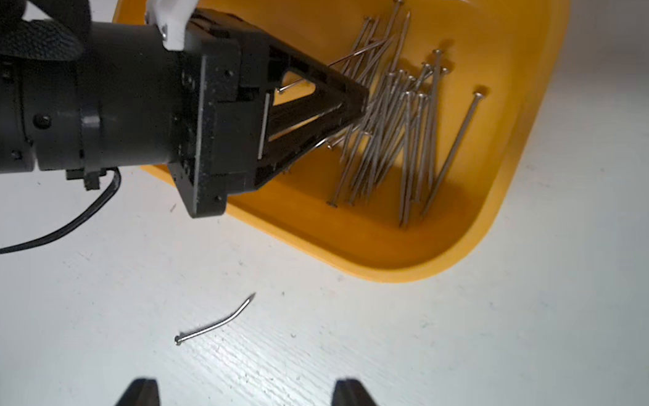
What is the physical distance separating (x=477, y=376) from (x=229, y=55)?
20.8 cm

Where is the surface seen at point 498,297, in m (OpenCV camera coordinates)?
(0.088, 0.044, 0.248)

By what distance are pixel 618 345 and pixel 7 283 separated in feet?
1.522

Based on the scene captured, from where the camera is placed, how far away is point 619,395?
235 mm

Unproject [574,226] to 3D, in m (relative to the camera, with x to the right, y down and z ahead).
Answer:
(0.121, 0.009, 0.238)

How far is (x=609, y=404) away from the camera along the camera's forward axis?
0.236m

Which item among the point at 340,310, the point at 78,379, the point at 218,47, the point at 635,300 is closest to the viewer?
the point at 218,47

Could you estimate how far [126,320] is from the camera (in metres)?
0.320

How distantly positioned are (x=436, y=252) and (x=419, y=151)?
0.238 feet

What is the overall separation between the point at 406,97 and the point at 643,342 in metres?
0.153

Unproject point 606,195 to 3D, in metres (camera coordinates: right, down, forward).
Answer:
(0.133, -0.006, 0.235)

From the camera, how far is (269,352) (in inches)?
11.22

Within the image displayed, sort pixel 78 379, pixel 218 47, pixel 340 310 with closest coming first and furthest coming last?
pixel 218 47 → pixel 340 310 → pixel 78 379

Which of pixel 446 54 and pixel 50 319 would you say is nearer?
pixel 446 54

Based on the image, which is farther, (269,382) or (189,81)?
(269,382)

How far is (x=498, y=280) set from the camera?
248 mm

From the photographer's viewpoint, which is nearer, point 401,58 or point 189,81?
point 189,81

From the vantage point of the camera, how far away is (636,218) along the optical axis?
0.760ft

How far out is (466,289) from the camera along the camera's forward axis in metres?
0.252

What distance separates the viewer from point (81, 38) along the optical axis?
4.42 inches

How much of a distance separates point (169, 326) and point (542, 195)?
254 millimetres

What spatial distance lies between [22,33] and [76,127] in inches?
1.27

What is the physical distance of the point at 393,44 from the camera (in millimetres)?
257
